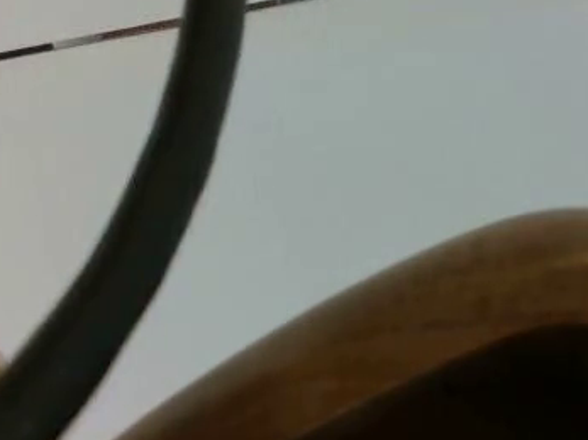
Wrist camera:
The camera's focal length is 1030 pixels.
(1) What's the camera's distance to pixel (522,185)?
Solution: That's 37.8 cm.
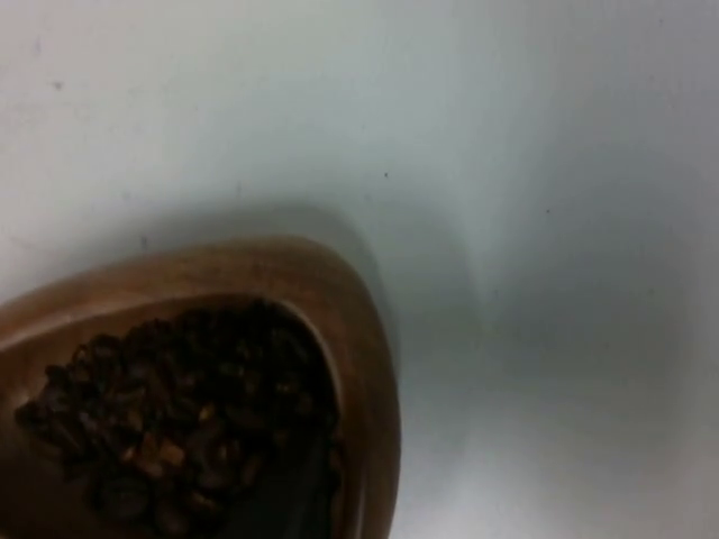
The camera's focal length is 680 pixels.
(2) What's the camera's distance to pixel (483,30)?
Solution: That's 13.0 cm.
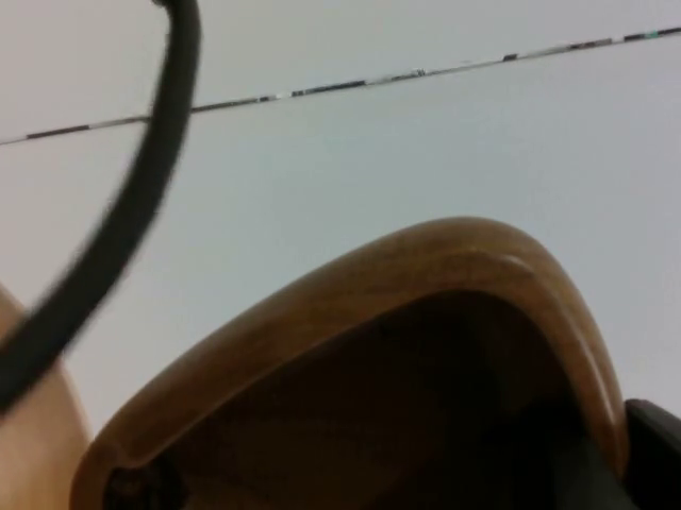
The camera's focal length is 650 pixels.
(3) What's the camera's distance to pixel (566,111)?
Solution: That's 34.1 cm.
